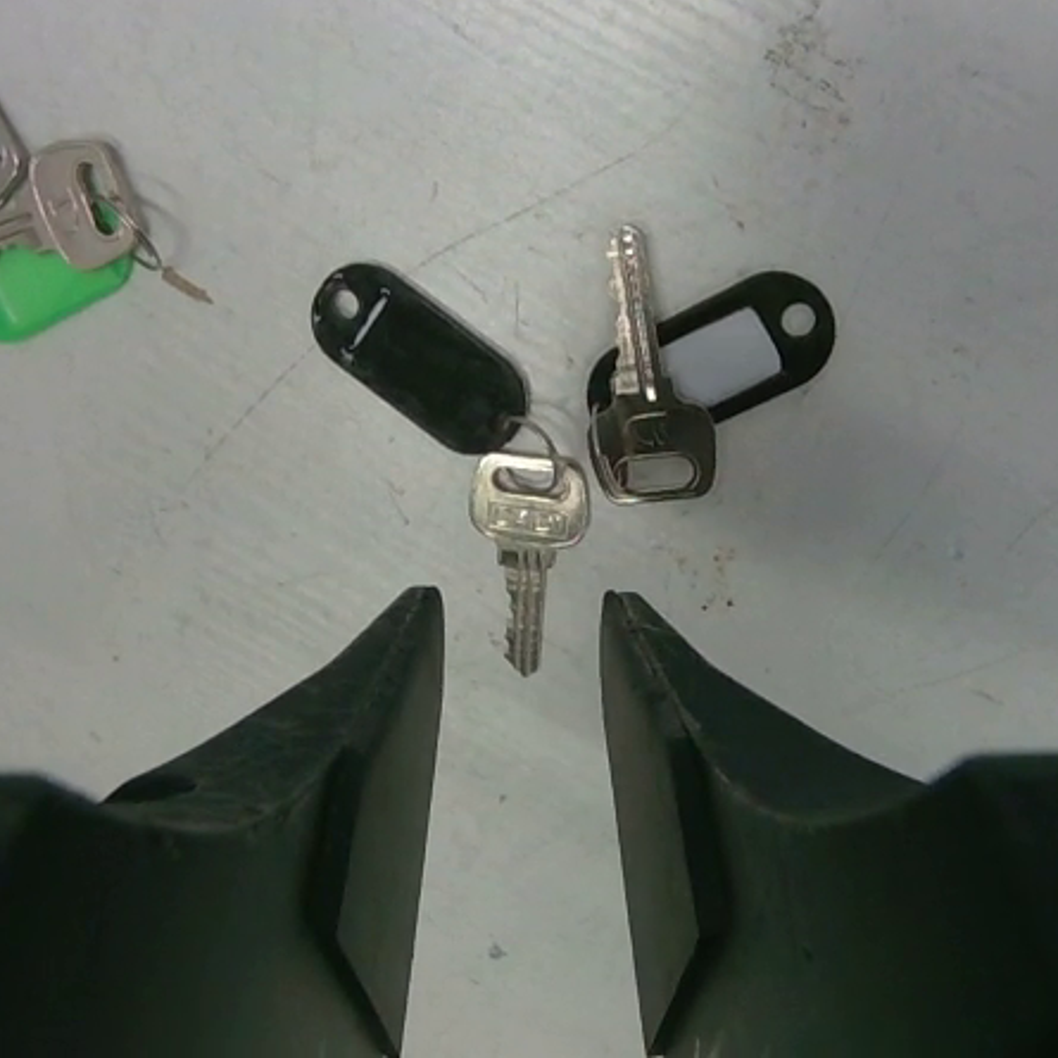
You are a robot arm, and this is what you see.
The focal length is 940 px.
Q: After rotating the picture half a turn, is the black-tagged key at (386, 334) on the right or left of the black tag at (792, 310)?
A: right
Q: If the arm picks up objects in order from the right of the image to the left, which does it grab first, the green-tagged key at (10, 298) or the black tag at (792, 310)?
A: the black tag
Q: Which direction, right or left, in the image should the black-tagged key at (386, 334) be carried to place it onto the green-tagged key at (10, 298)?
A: left
